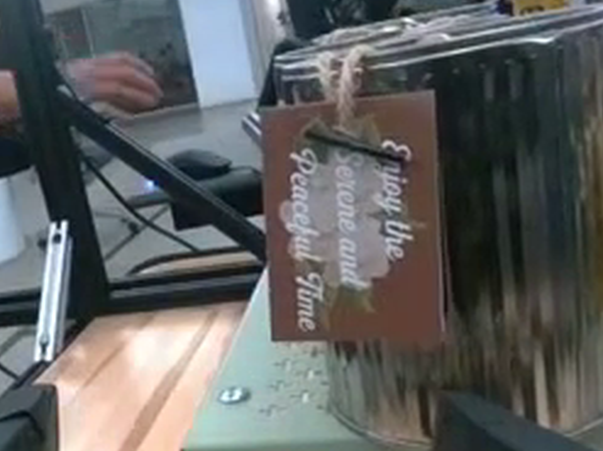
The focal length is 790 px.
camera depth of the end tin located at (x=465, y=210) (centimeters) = 16.9
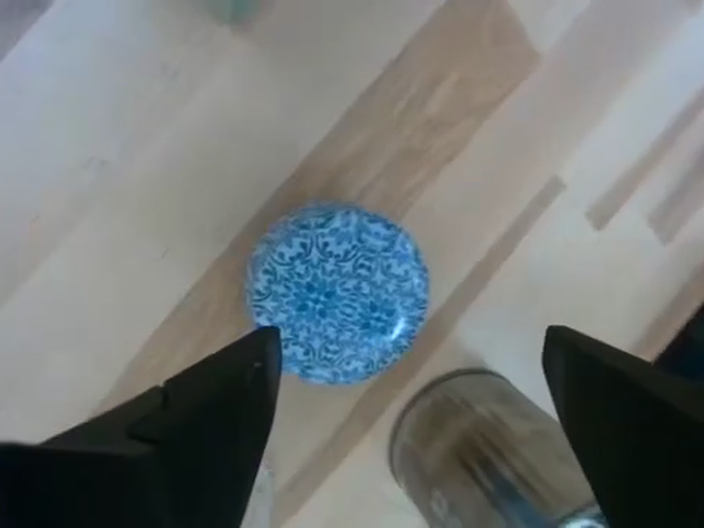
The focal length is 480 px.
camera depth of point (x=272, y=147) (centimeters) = 18.3
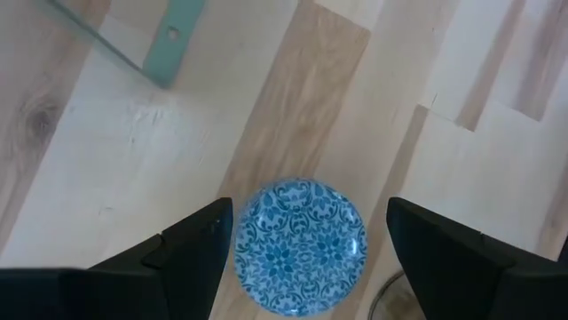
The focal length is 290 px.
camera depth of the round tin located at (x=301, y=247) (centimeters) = 13.2
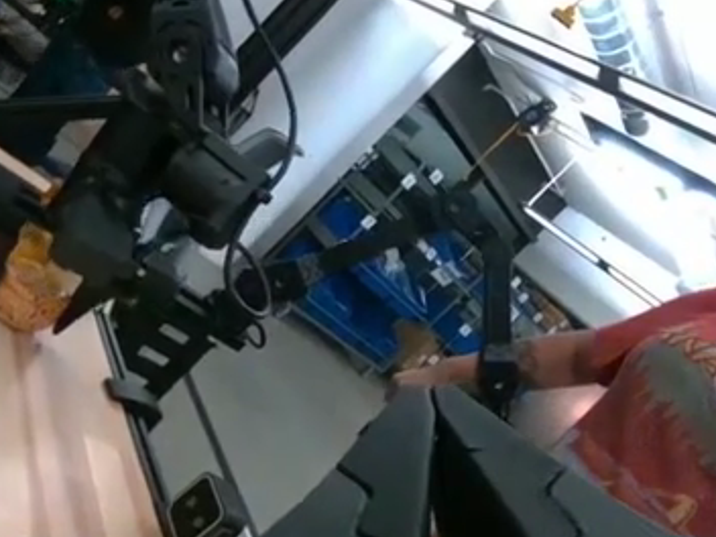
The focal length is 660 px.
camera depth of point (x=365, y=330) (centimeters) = 414.8
